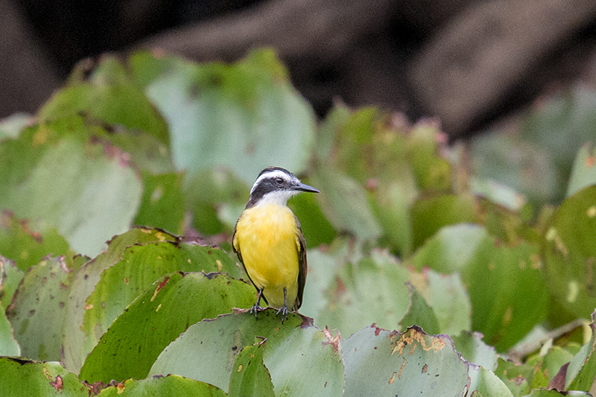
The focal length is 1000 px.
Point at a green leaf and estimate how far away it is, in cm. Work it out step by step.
Location: (281, 353)
Edges: (169, 345), (340, 360)
Size in the image = sqrt((340 - 169)^2 + (360 - 345)^2) = 172 px
Real size ≈ 11.3 cm
Depth = focal length * real size / size in the image = 1000 * 11.3 / 172 = 65.7 cm
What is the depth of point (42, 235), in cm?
83.0
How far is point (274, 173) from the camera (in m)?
0.897
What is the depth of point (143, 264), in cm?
70.8
